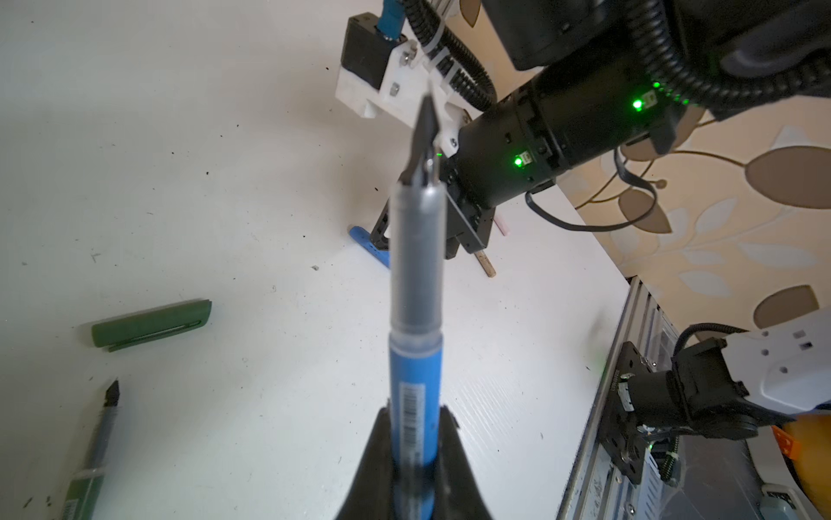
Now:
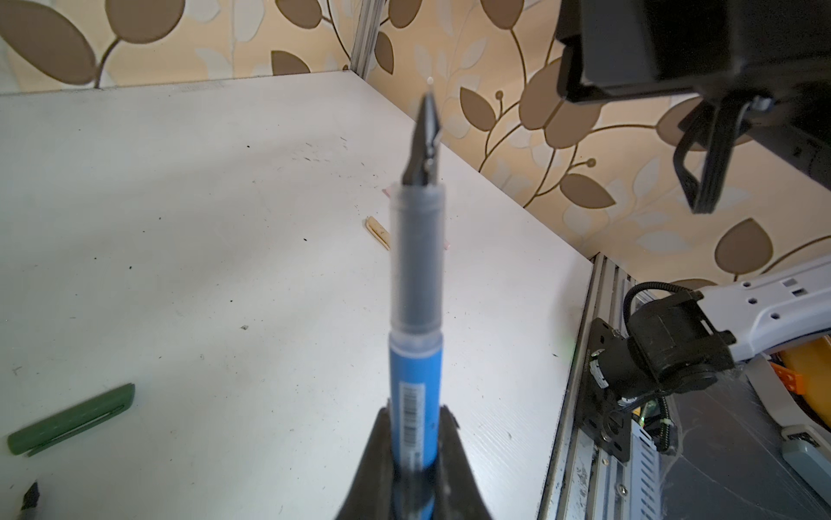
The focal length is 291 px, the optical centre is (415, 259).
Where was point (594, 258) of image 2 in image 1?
[630, 279]
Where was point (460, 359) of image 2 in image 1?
[507, 351]
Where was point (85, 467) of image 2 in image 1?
[161, 375]
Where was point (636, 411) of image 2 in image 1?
[657, 441]
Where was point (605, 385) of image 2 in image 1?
[630, 409]
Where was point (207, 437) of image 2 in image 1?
[276, 373]
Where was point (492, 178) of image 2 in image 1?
hidden
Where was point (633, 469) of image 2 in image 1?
[641, 492]
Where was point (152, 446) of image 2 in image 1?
[225, 369]
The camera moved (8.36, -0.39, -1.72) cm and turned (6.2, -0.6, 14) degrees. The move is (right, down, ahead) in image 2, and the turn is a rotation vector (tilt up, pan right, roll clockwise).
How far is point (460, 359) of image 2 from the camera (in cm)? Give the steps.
Same point in image 1: (507, 351)
Lens distortion: small
Without the rotation = (507, 351) rotated by (-6.2, 0.6, -14) degrees = (538, 360)
Parallax in x = 538 - 460 = 78 px
Pixels from centre = 538 - 415 = 123 px
Depth = (focal length * move right - pixels from centre * move ahead) / parallax = (291 * 8.36 - 123 * (-1.72)) / 78 = (2432.76 - (-211.56)) / 78 = 2644.32 / 78 = 33.9 cm
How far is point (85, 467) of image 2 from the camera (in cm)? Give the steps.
Same point in image 1: (161, 375)
Lens distortion: small, but non-square pixels can throw off triangulation
Estimated depth ~ 19.1 cm
